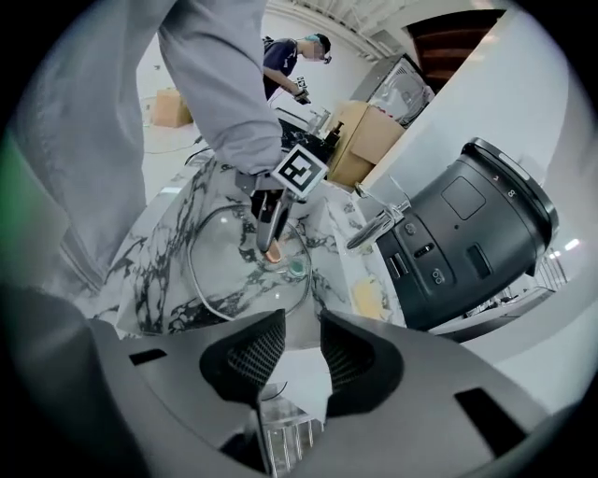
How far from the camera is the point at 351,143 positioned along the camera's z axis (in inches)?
24.99

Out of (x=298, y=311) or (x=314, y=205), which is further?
(x=314, y=205)

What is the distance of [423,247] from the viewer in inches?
18.42

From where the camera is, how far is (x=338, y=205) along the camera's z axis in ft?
1.531

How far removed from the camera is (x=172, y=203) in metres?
0.149

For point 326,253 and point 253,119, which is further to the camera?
point 326,253

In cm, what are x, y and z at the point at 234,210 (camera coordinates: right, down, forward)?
(-20.4, -9.4, 40.2)

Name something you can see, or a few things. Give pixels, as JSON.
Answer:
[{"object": "black appliance", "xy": [477, 234]}]

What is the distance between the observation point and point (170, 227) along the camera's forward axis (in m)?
0.158

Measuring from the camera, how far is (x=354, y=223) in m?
0.407

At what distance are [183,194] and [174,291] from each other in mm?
175

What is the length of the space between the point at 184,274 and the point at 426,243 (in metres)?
0.780

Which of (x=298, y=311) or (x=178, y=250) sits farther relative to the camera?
(x=298, y=311)

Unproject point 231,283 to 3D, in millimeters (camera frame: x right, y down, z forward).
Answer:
(-155, 93, 284)

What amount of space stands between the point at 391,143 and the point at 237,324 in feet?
3.122

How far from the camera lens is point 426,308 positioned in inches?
16.02

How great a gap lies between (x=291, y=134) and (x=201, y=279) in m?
0.786

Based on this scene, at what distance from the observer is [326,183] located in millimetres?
424
